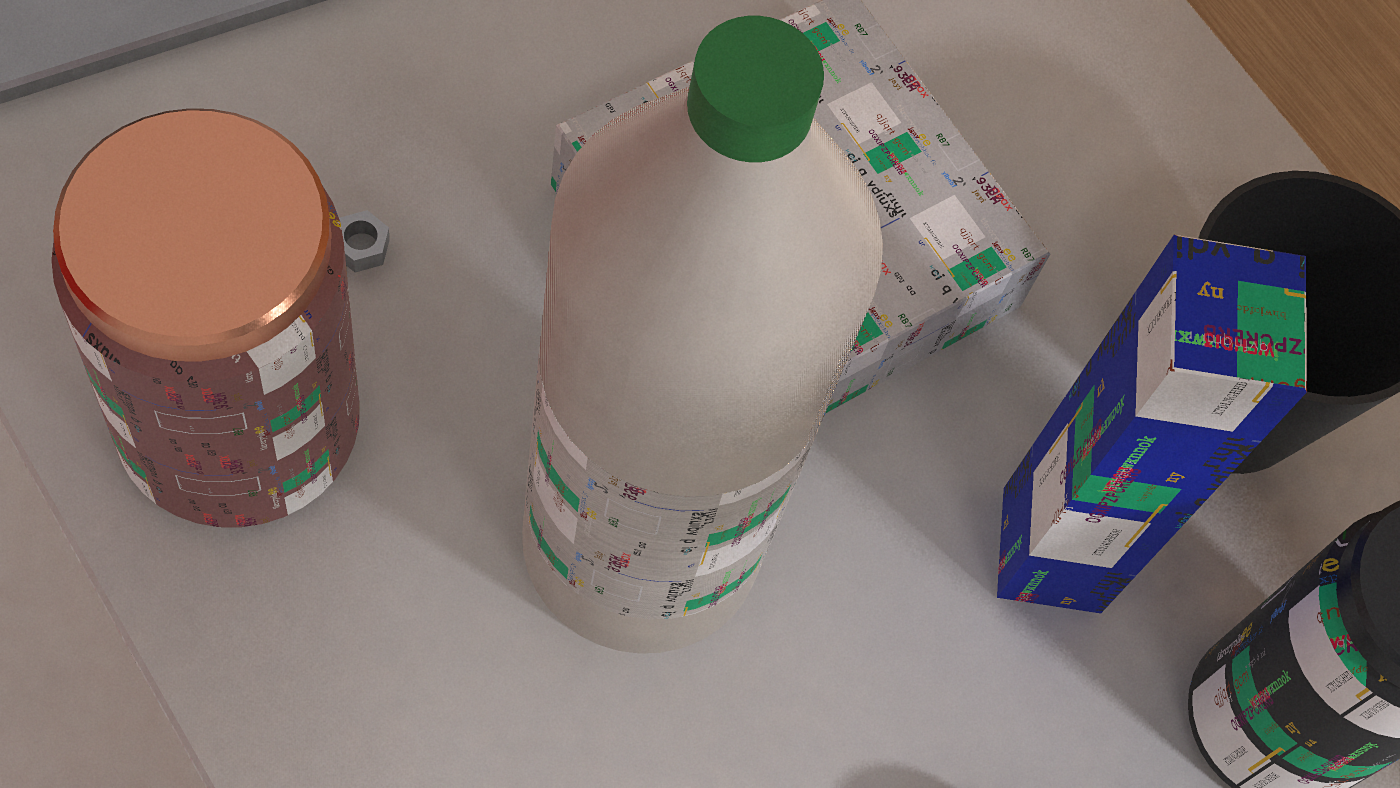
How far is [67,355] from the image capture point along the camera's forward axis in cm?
75.5

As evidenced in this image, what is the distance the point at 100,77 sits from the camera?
31.67 inches

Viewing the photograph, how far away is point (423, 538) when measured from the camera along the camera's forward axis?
742mm

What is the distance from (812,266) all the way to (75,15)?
415 mm

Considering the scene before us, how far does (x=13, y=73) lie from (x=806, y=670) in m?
0.38

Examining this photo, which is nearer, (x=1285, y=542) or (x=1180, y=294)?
(x=1180, y=294)

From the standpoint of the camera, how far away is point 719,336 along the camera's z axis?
513 millimetres

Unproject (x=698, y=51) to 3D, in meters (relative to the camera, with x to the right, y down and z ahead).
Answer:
(0.000, -0.078, 0.470)

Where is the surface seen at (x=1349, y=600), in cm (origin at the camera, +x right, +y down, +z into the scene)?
(19.5, 6.2, 61.4)

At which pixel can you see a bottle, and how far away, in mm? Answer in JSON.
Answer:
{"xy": [691, 340], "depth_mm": 514}

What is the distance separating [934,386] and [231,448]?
273mm

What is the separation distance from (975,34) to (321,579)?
1.165 ft

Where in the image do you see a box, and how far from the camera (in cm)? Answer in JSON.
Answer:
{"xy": [1155, 421], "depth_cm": 60.5}

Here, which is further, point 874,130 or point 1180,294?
point 874,130

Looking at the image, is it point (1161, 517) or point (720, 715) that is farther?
point (720, 715)

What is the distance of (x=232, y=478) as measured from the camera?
688 mm

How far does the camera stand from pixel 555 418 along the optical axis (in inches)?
23.55

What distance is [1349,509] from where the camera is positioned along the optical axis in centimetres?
78.8

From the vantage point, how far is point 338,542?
29.04 inches
